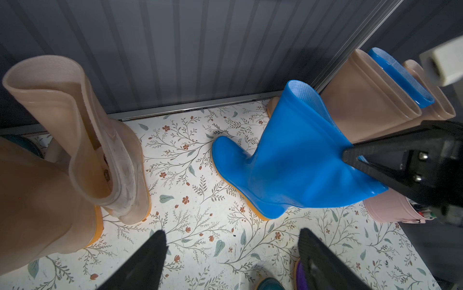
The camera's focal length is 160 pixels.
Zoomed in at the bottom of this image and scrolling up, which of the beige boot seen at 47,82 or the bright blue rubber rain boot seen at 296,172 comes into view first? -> the bright blue rubber rain boot
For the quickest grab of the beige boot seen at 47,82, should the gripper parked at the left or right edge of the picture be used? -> left
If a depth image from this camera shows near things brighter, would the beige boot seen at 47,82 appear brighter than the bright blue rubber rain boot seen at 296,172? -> yes
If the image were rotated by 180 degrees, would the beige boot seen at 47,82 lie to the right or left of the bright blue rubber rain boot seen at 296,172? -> right
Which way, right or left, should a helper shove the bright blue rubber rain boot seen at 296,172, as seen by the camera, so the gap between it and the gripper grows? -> right
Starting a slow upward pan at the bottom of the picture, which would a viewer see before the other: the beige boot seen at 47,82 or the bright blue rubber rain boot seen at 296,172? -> the bright blue rubber rain boot
